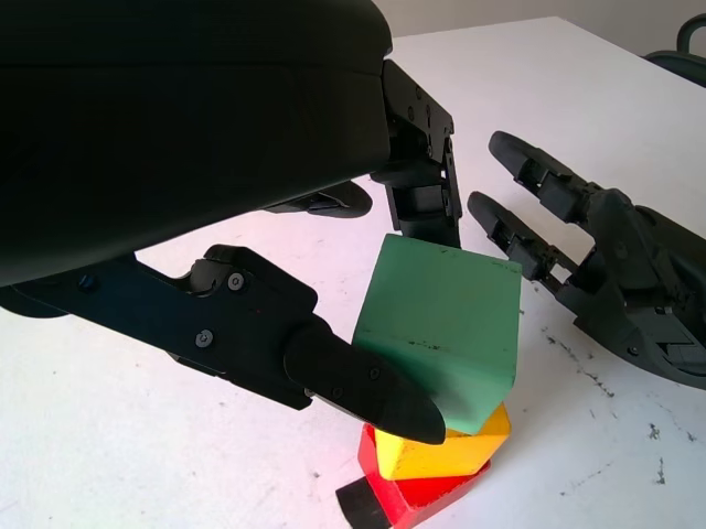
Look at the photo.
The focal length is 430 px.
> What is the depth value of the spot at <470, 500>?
approximately 22.2 cm
